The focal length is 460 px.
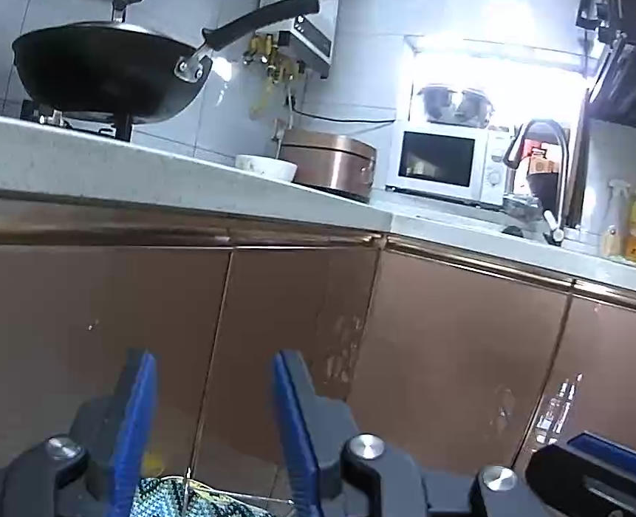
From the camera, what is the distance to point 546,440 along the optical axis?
0.870 meters

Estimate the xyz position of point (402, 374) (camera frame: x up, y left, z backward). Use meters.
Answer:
(-0.264, -0.201, -1.014)

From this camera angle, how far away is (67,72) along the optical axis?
19.59 inches

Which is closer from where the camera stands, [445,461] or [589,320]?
[589,320]

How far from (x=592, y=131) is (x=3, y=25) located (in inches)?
65.26

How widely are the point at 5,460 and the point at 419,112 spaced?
1538mm

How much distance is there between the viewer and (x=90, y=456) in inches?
2.89

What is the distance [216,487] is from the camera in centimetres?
58.2

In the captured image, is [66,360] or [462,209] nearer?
[66,360]

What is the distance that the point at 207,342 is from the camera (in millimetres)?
478

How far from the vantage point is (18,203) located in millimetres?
239

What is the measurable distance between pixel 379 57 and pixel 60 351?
157.8 cm

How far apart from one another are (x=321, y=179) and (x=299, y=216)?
0.796 meters

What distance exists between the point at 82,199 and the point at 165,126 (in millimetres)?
881

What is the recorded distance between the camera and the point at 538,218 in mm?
1295

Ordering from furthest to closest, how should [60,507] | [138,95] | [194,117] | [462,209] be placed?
[462,209], [194,117], [138,95], [60,507]

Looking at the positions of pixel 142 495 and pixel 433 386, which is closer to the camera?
pixel 142 495

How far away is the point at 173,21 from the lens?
3.397ft

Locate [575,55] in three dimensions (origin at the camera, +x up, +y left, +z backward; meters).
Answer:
(0.670, -0.944, -1.292)

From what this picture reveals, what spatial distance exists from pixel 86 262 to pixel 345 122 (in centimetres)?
142.9

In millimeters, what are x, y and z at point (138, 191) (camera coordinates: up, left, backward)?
(52, 137, -327)

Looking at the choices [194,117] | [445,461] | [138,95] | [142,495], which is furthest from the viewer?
[194,117]

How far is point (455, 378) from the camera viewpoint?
964 mm
